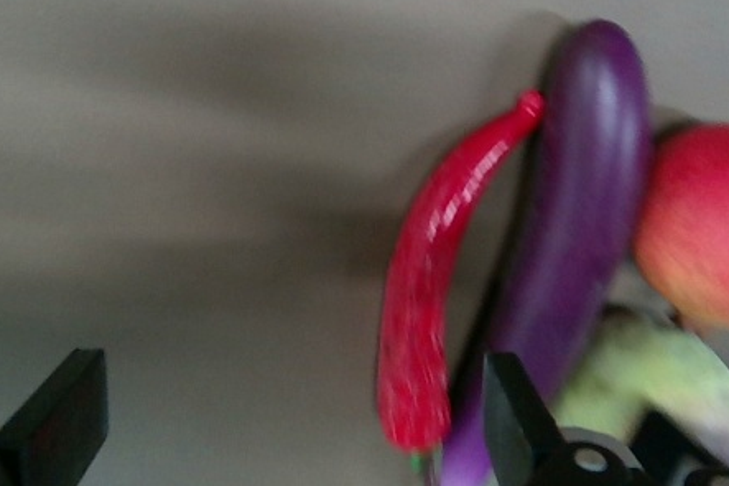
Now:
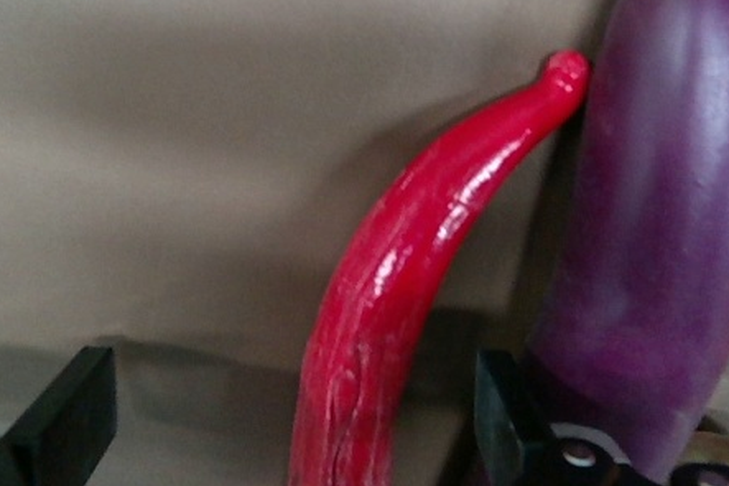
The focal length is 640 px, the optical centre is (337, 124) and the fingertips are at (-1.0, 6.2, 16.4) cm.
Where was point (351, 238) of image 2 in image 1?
[414, 201]
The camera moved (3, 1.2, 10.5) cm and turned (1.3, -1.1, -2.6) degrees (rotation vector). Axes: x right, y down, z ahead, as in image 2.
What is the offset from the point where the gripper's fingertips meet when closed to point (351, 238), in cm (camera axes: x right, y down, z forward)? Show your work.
Same point in image 1: (414, 201)
Lens distortion: small
Corrected for the turn = (414, 201) rotated by (-1.3, 1.1, 2.6) degrees = (423, 220)
Disparity in x = 423 - 351 = 72 px
Pixels from centre = 423 - 337 = 86 px
Depth = (focal length × move right - pixels from centre × move ahead) / disparity = (640 × 3 - 86 × 10.5) / 72 = (1920 - 903) / 72 = 1017 / 72 = 14.1 cm
Right of the camera = (x - centre x) × depth / focal length = (351 - 337) × 14.1 / 640 = 0.3 cm
Down from the camera = (y - centre y) × depth / focal length = (238 - 124) × 14.1 / 640 = 2.5 cm
From the fingertips = (right, down, depth) - fingertips = (0.3, 2.5, 14.1) - (-1.0, 6.2, 16.4) = (1.3, -3.7, -2.3) cm
If I closed now, would that point be between the fingertips? no
